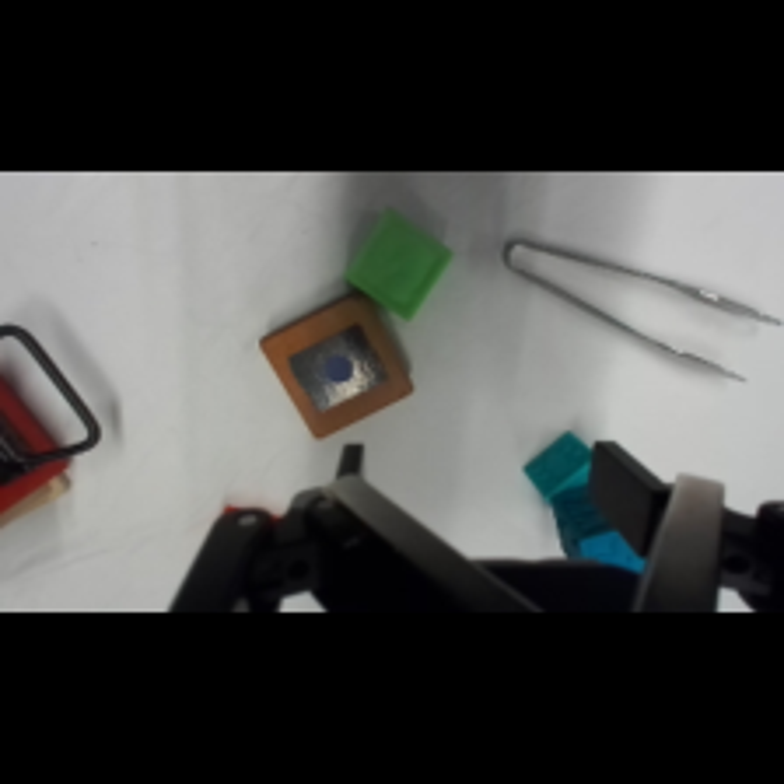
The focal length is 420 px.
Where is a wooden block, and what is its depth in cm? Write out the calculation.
Position in the image: (337, 365)
Edge pixels: (288, 391), (391, 339)
Apparent size = sqrt((391 - 288)^2 + (391 - 339)^2) = 115 px
Actual size: about 8.9 cm
Depth = focal length * actual size / apparent size = 420 * 8.9 / 115 = 32.5 cm
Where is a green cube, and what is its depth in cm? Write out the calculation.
Position in the image: (397, 264)
Edge pixels: (376, 300), (420, 233)
Apparent size = sqrt((420 - 376)^2 + (300 - 233)^2) = 80 px
Actual size: about 5.4 cm
Depth = focal length * actual size / apparent size = 420 * 5.4 / 80 = 28.4 cm
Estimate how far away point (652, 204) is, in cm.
33.9
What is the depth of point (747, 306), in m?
0.365
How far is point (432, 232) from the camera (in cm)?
33.4
